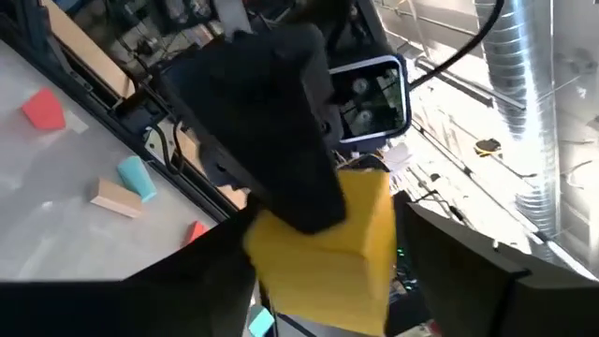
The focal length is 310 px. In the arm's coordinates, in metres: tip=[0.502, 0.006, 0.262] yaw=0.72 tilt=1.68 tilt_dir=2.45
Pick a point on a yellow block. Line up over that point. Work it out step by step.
Yellow block: at (351, 253)
Going straight down, the gripper lands: below the picture
Error right in the picture ≈ -0.004 m
Error up in the picture ≈ -0.041 m (as if seen from straight overhead; perspective puts the point's pixel above the landing spot)
Picture right, in the arm's axes = (cos(yaw), sin(yaw)) = (cos(0.72), sin(0.72)) = (0.752, 0.659)
Picture up, in the arm's axes = (-sin(yaw), cos(yaw)) = (-0.659, 0.752)
Move = error right × picture right + error up × picture up = -0.004 × (0.752, 0.659) + (-0.041) × (-0.659, 0.752) = (0.024, -0.033) m
Target = tip + move = (0.502, 0.006) + (0.024, -0.033) = (0.526, -0.027) m
Length of the move = √(0.024² + (-0.033)²) = 0.041 m
Lined up to begin with (within 0.02 m)? 0.041 ≥ 0.02, so no
